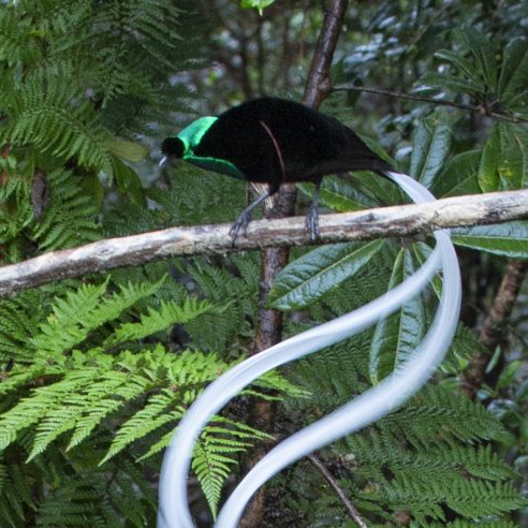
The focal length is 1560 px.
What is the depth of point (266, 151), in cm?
192.0
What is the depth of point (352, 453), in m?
1.950
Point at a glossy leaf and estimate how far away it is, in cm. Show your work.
Pixel: (397, 325)
Opposite edges: (385, 377), (410, 251)
Span in the image = √((410 - 385)² + (377 - 251)²) = 128 px
Real span ≈ 15.5 cm
Depth = focal length · real span / span in the image = 1560 · 15.5 / 128 = 188.9 cm
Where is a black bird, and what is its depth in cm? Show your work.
Pixel: (272, 148)
Opposite edges: (164, 142), (391, 166)
Span in the image = √((391 - 164)² + (166 - 142)²) = 228 px
Real span ≈ 28.1 cm
Depth = focal length · real span / span in the image = 1560 · 28.1 / 228 = 192.3 cm
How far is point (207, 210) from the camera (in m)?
2.119
